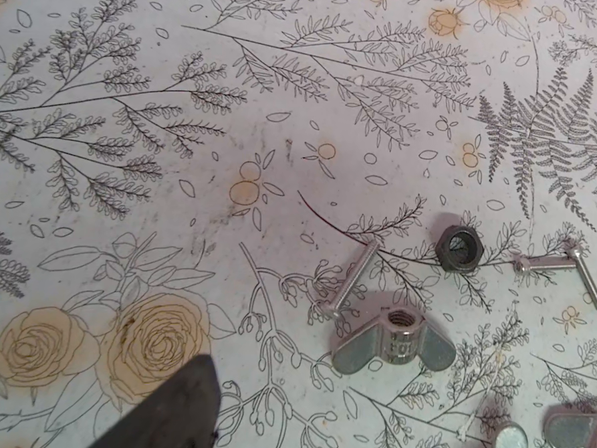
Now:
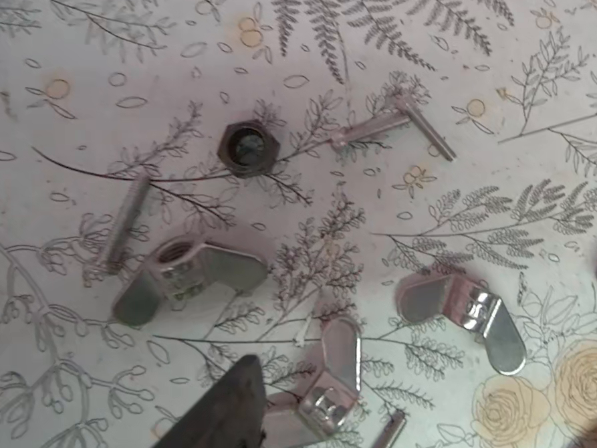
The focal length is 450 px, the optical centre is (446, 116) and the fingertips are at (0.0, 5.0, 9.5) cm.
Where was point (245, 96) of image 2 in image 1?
[457, 204]
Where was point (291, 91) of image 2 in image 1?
[490, 211]
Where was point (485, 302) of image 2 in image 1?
out of view
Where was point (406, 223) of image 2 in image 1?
[559, 355]
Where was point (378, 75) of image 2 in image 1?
[555, 221]
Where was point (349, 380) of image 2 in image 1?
out of view
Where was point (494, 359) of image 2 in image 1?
out of view
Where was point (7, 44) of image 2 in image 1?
[300, 104]
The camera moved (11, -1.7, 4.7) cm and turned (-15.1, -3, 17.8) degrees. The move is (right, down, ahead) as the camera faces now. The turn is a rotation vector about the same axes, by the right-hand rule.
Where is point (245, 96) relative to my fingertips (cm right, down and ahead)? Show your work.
Match in image 1: (457, 204)
Lens distortion: small
Without the rotation = (457, 204) rotated by (15.1, 3, -17.8) degrees = (488, 75)
Disparity in x = 488 - 245 = 243 px
Pixels from centre = 488 - 446 = 42 px
Depth = (focal length · move right - pixels from centre · move ahead) / disparity = (450 · 11 - 42 · 4.7) / 243 = (4950 - 197.4) / 243 = 4752.6 / 243 = 19.6 cm
Right of the camera = (x - centre x) · depth / focal length = (245 - 446) · 19.6 / 450 = -8.8 cm
Down from the camera = (y - centre y) · depth / focal length = (96 - 116) · 19.6 / 450 = -0.9 cm
Offset = (right, down, depth) - fingertips = (-8.8, -0.9, 19.6) - (0.0, 5.0, 9.5) = (-8.8, -5.9, 10.1) cm
Would closing now pinch that exact spot? no
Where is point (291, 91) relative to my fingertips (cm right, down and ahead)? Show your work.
Match in image 1: (490, 211)
Lens distortion: small
Without the rotation = (490, 211) rotated by (15.1, 3, -17.8) degrees = (521, 72)
Disparity in x = 521 - 291 = 230 px
Pixels from centre = 521 - 446 = 75 px
Depth = (focal length · move right - pixels from centre · move ahead) / disparity = (450 · 11 - 75 · 4.7) / 230 = (4950 - 352.5) / 230 = 4597.5 / 230 = 20.0 cm
Right of the camera = (x - centre x) · depth / focal length = (291 - 446) · 20.0 / 450 = -6.9 cm
Down from the camera = (y - centre y) · depth / focal length = (91 - 116) · 20.0 / 450 = -1.1 cm
Offset = (right, down, depth) - fingertips = (-6.9, -1.1, 20.0) - (0.0, 5.0, 9.5) = (-6.9, -6.1, 10.5) cm
Would closing now pinch that exact spot? no
